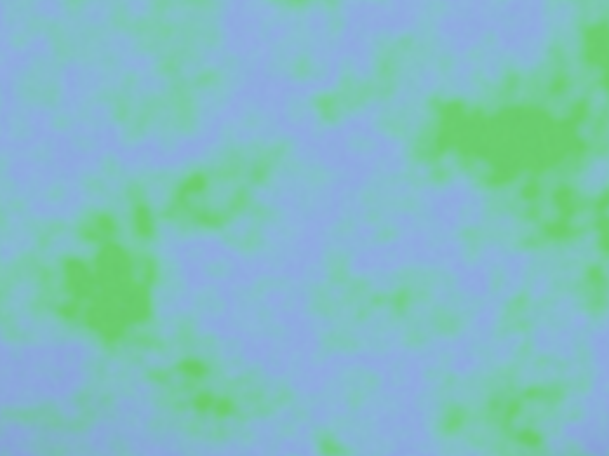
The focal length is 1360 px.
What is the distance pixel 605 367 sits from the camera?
13.9 cm

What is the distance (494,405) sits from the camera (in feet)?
0.453

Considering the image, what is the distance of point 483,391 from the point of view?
13.7 centimetres

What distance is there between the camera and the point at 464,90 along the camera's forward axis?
0.408ft

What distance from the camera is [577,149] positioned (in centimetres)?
12.9

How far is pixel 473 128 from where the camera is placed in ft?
0.413
